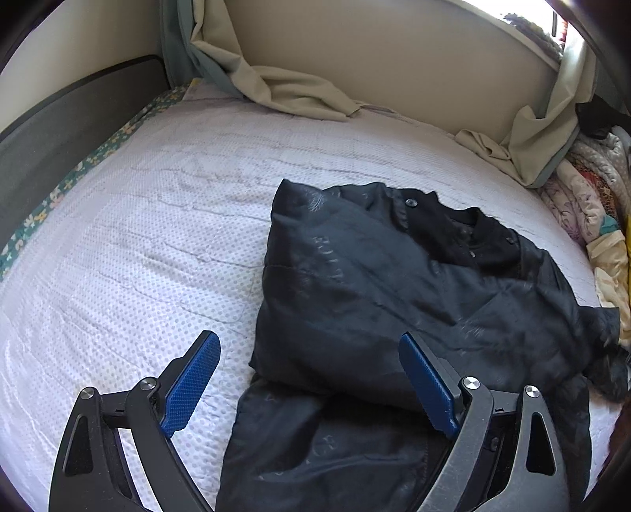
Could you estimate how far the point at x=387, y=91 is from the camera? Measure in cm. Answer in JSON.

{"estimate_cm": 60.1}

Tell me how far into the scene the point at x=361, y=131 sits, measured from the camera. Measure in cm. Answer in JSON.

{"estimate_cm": 49.9}

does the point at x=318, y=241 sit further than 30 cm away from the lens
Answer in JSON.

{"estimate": false}

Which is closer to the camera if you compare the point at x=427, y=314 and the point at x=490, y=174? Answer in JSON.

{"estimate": "point at x=427, y=314"}

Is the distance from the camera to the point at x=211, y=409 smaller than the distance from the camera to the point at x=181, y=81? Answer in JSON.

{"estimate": true}

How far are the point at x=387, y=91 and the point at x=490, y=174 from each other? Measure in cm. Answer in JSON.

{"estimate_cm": 40.7}

